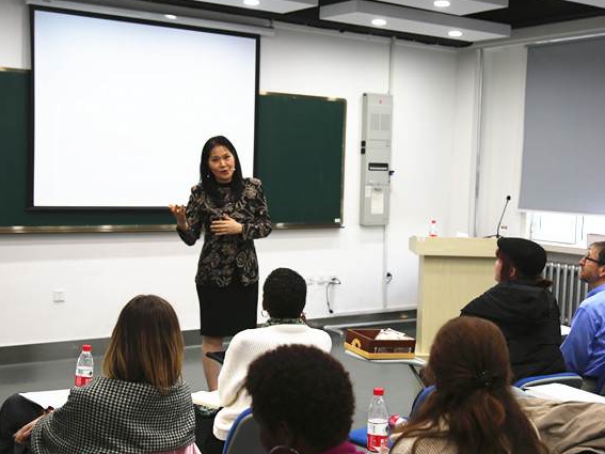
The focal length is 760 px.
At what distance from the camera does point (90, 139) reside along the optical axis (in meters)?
6.32

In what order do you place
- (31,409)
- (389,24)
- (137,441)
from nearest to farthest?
1. (137,441)
2. (31,409)
3. (389,24)

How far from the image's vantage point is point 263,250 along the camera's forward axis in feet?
24.3

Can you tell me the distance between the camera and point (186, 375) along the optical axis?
5928 mm

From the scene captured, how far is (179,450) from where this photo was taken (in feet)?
7.92

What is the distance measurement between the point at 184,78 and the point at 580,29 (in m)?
3.85

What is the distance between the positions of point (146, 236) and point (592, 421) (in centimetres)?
509

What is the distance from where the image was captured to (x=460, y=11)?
675 cm

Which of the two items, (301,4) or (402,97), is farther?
(402,97)

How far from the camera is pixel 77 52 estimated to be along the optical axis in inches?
244

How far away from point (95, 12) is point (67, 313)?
2.50 meters

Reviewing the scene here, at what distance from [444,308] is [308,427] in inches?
224

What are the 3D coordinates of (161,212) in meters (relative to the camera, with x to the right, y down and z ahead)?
(-1.25, -0.13, 6.75)

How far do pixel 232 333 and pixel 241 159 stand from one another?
2776 millimetres

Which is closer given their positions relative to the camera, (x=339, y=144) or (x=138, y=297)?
(x=138, y=297)

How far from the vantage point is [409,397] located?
5.58 m

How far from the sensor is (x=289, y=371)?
57.4 inches

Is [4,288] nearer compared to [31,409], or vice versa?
[31,409]

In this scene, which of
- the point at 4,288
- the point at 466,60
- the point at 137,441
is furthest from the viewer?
the point at 466,60

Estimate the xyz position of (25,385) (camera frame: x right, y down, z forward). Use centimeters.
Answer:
(-203, 115, 554)

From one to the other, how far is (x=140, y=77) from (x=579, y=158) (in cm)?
429

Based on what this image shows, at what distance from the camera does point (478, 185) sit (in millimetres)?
8568

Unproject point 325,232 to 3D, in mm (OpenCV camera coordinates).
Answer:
(239, 55, 7818)
